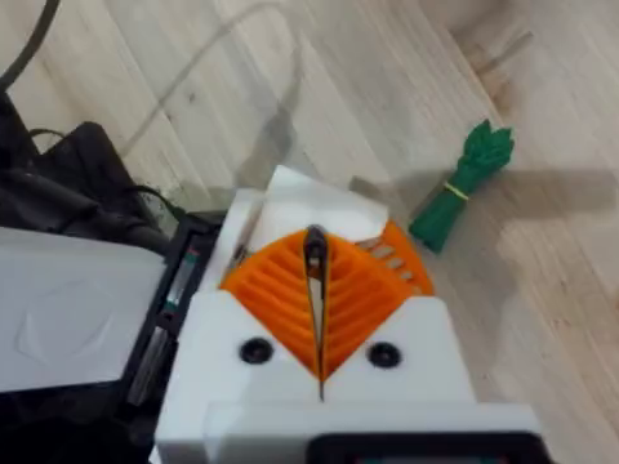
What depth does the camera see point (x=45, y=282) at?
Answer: 15.9 cm.
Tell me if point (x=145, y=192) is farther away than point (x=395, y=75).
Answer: Yes.
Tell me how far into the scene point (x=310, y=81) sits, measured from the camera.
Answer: 37.4 cm.
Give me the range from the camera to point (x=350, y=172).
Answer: 37.3 cm.
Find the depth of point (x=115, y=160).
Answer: 41.8 cm.
